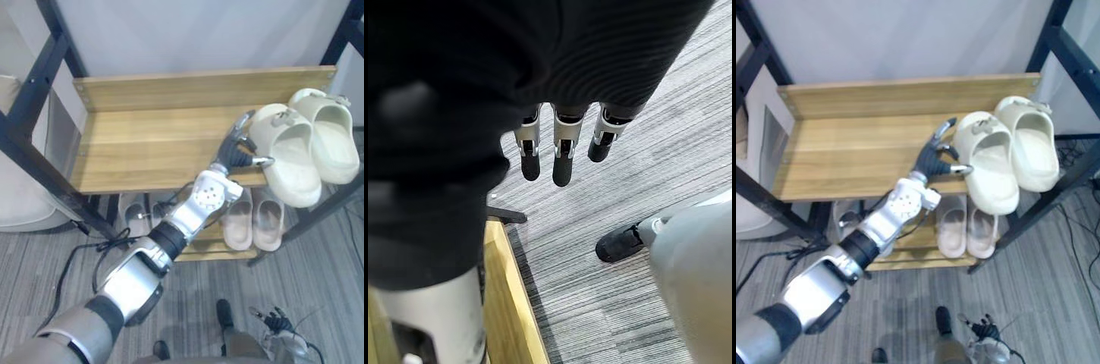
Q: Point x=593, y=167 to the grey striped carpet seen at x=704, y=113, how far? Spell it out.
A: Twenty-six centimetres
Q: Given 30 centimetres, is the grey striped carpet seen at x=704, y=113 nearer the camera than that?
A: Nope
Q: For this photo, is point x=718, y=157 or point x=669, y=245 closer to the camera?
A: Point x=669, y=245
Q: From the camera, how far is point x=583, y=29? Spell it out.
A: Five centimetres
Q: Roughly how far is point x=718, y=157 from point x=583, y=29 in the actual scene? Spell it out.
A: Fifty-six centimetres
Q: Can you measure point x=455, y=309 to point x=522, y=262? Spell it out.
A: Fifty-six centimetres
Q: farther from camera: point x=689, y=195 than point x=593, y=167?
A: Nope
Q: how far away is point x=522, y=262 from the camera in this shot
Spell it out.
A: Fifty-nine centimetres
